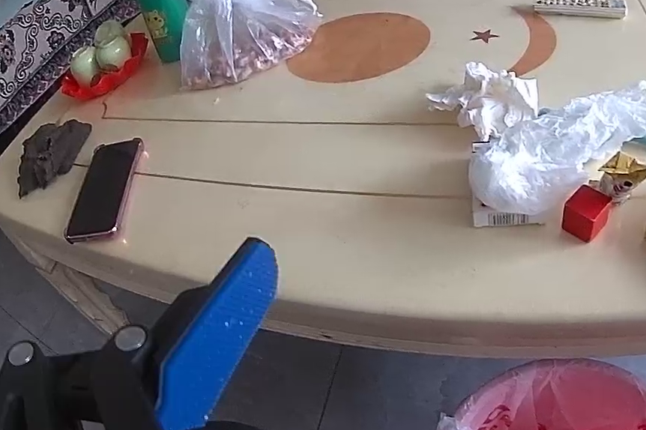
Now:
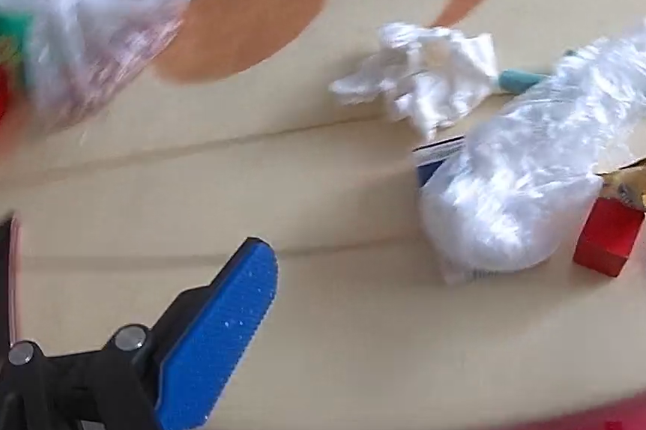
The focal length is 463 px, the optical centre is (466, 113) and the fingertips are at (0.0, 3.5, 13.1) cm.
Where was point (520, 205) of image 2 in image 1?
[530, 172]
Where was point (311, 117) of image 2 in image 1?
[405, 117]
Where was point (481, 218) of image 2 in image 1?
[503, 172]
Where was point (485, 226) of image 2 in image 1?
[504, 177]
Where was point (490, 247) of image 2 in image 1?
[505, 190]
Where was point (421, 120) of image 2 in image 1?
[481, 128]
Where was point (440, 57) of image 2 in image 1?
[501, 91]
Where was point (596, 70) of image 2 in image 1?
[596, 106]
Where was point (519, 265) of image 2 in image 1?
[523, 210]
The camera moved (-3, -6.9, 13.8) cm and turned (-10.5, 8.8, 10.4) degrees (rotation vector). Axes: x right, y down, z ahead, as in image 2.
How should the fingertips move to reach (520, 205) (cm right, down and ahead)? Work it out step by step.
Match in image 1: (530, 172)
Lens distortion: small
With the camera's turn undone = (530, 172) rotated by (10.5, -8.8, -10.4) degrees = (460, 81)
Disparity in y = 81 − 205 = -124 px
Pixels from centre = 81 − 113 = -32 px
Depth = (focal length × move down − pixels from centre × move ahead) ÷ disparity = (463 × (-6.9) − (-32) × 13.8) ÷ (-124) = (-3194.7 − (-441.6)) ÷ (-124) = -2753.1 ÷ (-124) = 22.2 cm
Right of the camera = (x − centre x) × depth ÷ focal length = (520 − 466) × 22.2 ÷ 463 = 2.6 cm
Down from the camera = (y − centre y) × depth ÷ focal length = (205 − 113) × 22.2 ÷ 463 = 4.4 cm
From the fingertips = (right, down, depth) − fingertips = (2.6, 4.4, 22.2) − (0.0, 3.5, 13.1) = (2.6, 0.9, 9.1) cm
Between the fingers? no
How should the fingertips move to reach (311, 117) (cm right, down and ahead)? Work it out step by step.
Match in image 1: (405, 117)
Lens distortion: small
With the camera's turn undone = (405, 117) rotated by (10.5, -8.8, -10.4) degrees = (323, 49)
Disparity in y = 49 − 117 = -68 px
Pixels from centre = 49 − 113 = -64 px
Depth = (focal length × move down − pixels from centre × move ahead) ÷ disparity = (463 × (-6.9) − (-64) × 13.8) ÷ (-68) = (-3194.7 − (-883.2)) ÷ (-68) = -2311.5 ÷ (-68) = 34.0 cm
Right of the camera ≈ -11.9 cm
Down from the camera ≈ 0.3 cm
From the fingertips = (right, down, depth) − fingertips = (-11.9, 0.3, 34.0) − (0.0, 3.5, 13.1) = (-11.9, -3.2, 20.9) cm
Between the fingers? no
